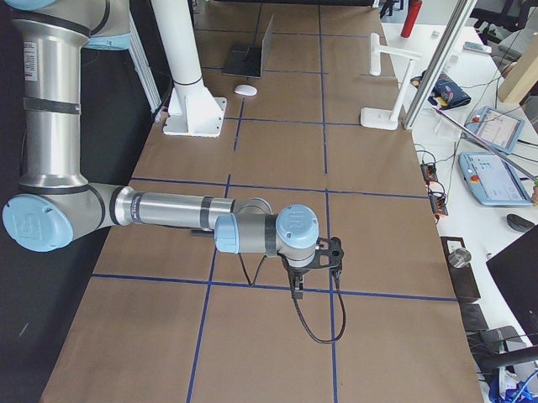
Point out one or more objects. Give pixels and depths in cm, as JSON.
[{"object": "grey laptop", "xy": [245, 61], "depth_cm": 173.8}, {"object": "white computer mouse", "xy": [245, 90], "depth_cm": 157.5}, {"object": "red bottle", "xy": [412, 13], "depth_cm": 200.3}, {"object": "dark blue pencil pouch", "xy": [446, 92], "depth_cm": 171.6}, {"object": "white desk lamp", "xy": [372, 117], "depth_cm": 145.2}, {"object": "aluminium frame post", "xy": [461, 13], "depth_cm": 101.7}]
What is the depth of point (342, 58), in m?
1.782
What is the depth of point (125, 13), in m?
0.670
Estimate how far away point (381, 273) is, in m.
1.044
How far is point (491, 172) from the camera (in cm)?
142.6
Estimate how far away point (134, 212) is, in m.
0.716
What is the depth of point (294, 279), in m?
0.723
